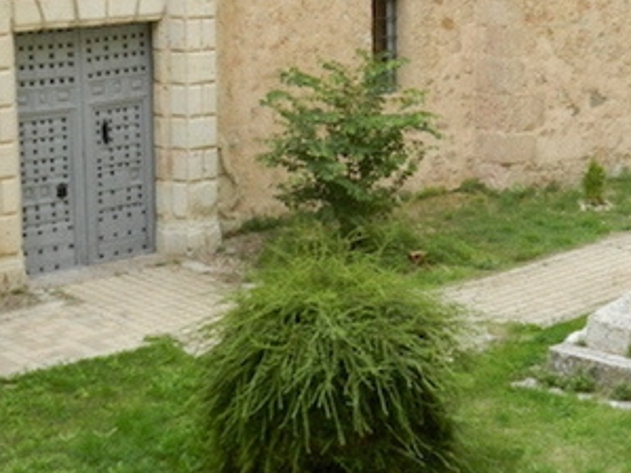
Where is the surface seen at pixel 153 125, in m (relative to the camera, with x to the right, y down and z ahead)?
(-1.48, -1.01, 13.13)

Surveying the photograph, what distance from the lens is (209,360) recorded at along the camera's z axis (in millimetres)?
7592

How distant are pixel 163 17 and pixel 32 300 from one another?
9.21 ft

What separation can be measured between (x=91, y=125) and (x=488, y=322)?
405 cm

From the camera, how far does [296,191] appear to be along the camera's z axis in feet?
41.5

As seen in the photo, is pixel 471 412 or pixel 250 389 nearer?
pixel 250 389

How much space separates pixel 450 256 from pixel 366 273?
18.2ft

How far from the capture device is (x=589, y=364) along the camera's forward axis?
944 centimetres

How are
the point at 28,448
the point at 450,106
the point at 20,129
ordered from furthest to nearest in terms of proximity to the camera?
the point at 450,106
the point at 20,129
the point at 28,448

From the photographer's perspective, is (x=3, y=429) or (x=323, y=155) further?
(x=323, y=155)

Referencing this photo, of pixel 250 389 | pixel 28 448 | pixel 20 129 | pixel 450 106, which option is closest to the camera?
pixel 250 389

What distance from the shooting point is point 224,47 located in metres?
13.4

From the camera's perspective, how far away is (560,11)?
1563 cm

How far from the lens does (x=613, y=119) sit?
53.8 ft

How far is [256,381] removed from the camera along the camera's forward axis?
7269 mm

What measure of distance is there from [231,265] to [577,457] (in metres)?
5.40

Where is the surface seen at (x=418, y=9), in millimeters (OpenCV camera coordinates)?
(1088, -2394, 14964)

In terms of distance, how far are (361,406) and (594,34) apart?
978 centimetres

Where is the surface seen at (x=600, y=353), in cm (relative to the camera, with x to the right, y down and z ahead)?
(191, 79, 953)

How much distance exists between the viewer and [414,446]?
7.34m

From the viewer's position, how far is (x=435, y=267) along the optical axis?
1293cm

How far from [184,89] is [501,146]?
14.0 ft
